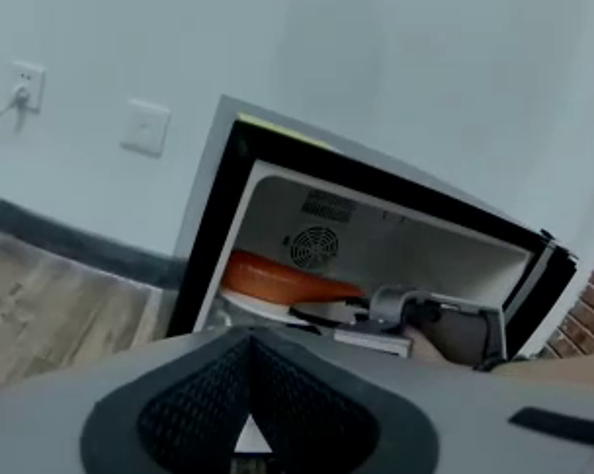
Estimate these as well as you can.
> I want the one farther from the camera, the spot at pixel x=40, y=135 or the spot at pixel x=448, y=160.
The spot at pixel x=448, y=160.
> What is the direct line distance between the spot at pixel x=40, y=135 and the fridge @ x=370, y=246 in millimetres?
Roughly 686 mm.
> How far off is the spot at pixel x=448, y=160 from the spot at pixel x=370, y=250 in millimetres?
Roughly 311 mm.
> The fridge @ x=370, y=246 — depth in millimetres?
Roughly 526 mm.
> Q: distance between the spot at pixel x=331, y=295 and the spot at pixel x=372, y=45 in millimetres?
Roughly 469 mm.
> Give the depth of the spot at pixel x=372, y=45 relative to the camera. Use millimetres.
Roughly 493 mm.
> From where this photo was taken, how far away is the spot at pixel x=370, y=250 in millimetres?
Roughly 530 mm.
